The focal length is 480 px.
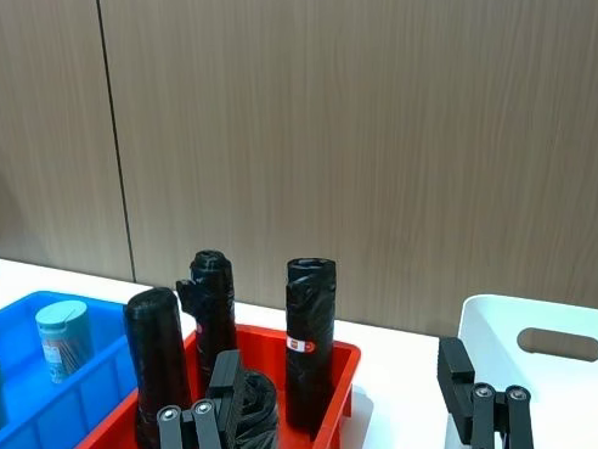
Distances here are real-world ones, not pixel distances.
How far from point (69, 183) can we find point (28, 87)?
0.153 meters

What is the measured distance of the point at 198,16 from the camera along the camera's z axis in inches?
23.73

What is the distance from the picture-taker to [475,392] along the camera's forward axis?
139mm

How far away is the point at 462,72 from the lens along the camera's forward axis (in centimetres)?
51.3

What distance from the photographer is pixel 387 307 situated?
2.105 ft

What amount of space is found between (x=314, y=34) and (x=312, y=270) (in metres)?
0.293

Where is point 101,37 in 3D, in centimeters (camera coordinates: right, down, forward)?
(-27.0, -25.7, 66.1)

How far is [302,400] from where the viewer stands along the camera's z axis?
1.504 feet

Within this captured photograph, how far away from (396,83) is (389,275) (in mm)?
245

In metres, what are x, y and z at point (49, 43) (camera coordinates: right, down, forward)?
(-0.356, -0.260, 0.695)

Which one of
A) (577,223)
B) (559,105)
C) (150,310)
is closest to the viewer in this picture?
(150,310)

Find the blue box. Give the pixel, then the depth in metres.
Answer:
[102, 383], 0.481 metres

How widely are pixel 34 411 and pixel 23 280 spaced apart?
454mm

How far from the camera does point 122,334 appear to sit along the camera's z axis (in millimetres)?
572

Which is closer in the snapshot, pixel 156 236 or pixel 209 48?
pixel 209 48

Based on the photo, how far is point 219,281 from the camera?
1.523 ft

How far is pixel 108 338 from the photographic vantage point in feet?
1.909

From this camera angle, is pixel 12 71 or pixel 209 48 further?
pixel 12 71
